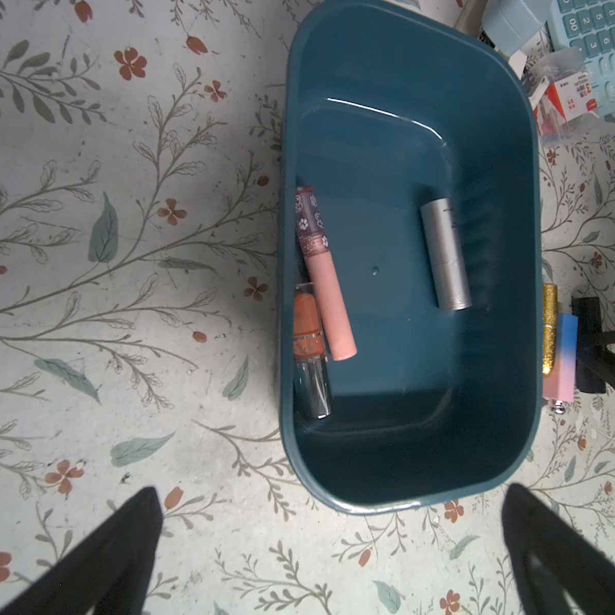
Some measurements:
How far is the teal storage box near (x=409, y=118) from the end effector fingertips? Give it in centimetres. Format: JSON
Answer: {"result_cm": 24.5}
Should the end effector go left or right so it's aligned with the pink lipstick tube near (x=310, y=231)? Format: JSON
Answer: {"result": "left"}
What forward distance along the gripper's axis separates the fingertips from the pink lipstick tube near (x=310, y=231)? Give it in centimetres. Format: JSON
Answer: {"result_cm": 14.2}
